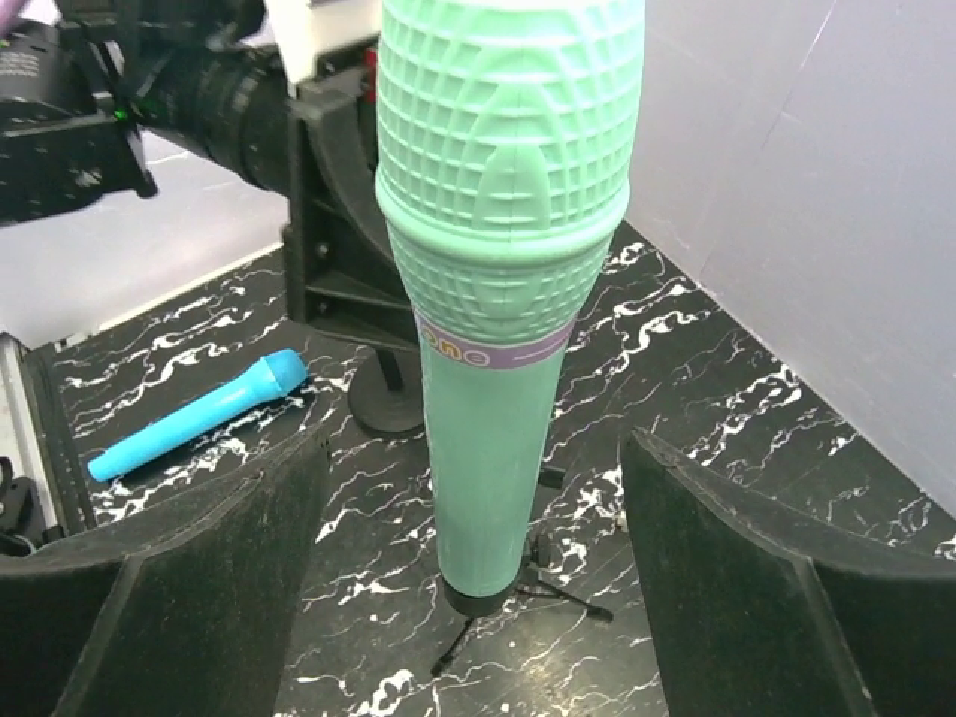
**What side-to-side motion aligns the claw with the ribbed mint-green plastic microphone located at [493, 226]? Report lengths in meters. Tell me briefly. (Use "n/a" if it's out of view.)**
Close to 0.004 metres to the right.

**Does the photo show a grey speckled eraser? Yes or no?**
no

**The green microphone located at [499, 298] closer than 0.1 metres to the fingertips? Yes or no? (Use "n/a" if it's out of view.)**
yes

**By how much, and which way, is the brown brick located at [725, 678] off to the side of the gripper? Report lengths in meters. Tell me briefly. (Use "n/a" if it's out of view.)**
n/a

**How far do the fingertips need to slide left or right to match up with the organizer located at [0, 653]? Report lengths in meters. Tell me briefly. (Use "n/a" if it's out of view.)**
n/a

